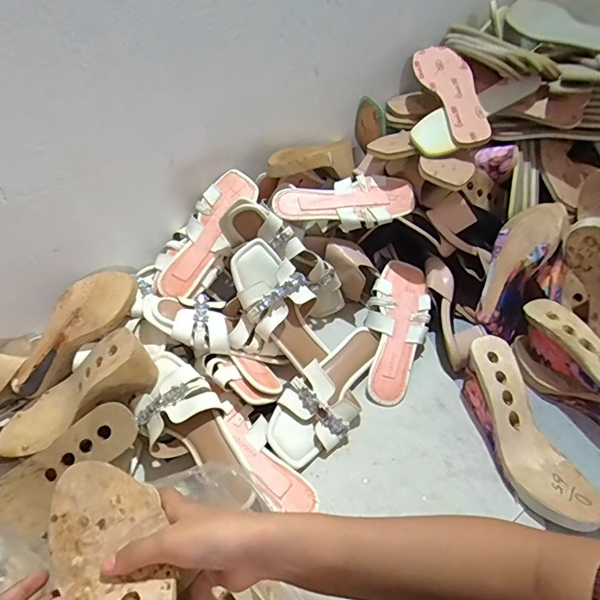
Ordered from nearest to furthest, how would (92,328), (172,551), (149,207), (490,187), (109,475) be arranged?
(172,551), (109,475), (92,328), (149,207), (490,187)

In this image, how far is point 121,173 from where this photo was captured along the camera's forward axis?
0.630 metres

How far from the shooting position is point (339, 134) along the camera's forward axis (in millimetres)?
832

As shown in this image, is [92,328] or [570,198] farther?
[570,198]

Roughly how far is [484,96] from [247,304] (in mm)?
591

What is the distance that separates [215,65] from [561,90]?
542 mm

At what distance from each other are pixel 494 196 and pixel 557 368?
31.5cm

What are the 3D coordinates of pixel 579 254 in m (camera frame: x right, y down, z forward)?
(0.409, -0.066, 0.637)

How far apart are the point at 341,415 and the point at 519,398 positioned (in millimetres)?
241

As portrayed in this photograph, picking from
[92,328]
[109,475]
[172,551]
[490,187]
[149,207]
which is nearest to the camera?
[172,551]

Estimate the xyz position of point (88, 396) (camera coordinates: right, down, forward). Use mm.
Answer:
(-258, 119, 543)

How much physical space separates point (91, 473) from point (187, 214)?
45.9 centimetres

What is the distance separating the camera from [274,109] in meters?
0.725

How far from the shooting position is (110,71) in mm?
548

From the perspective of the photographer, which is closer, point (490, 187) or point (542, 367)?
point (542, 367)

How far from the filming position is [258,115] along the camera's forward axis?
71.3 cm

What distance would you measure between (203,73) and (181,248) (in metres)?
0.257

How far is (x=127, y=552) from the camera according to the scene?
0.322m

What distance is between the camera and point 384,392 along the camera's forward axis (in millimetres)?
645

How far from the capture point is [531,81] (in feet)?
2.366

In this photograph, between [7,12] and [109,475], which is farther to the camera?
[7,12]

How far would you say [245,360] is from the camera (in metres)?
0.651

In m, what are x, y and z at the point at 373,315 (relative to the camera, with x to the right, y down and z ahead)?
(0.120, 0.024, 0.713)
